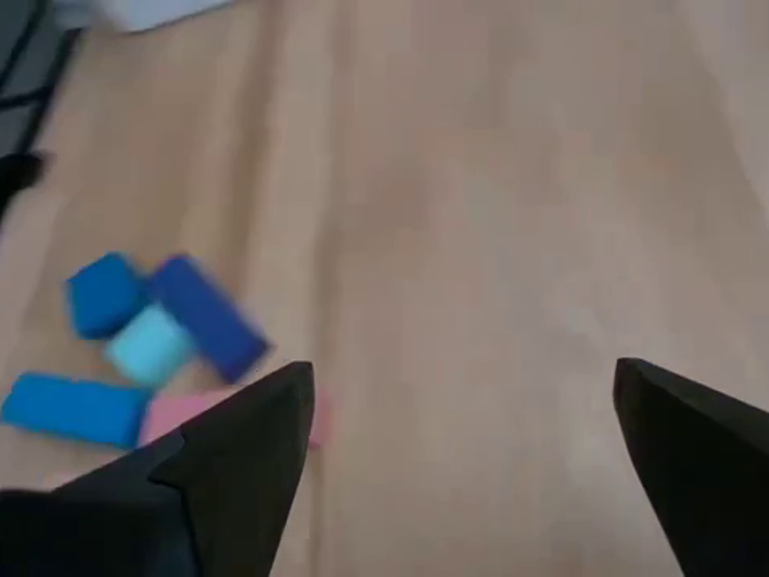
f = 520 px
L/R of the blue block located at column 228, row 338 w.r.t. gripper	left
tool tip to the blue block located at column 228, row 338 along axis	4.3 inches
